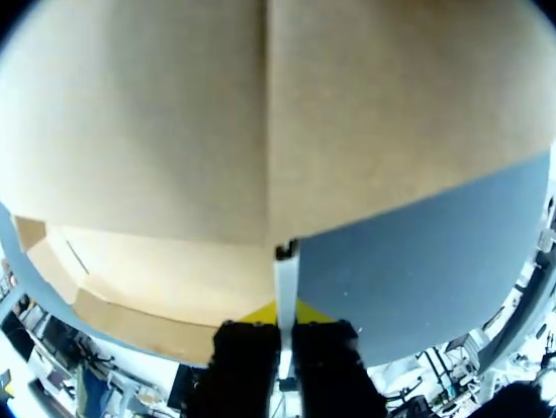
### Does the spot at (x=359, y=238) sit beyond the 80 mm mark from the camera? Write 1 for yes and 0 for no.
1

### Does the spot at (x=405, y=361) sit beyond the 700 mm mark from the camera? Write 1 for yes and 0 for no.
1

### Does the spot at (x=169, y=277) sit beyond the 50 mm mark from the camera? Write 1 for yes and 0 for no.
1

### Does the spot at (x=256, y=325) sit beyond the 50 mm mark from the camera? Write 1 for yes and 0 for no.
1

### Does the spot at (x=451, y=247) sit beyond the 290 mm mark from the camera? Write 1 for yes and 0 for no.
0

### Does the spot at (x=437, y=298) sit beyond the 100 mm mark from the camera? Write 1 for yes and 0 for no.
1

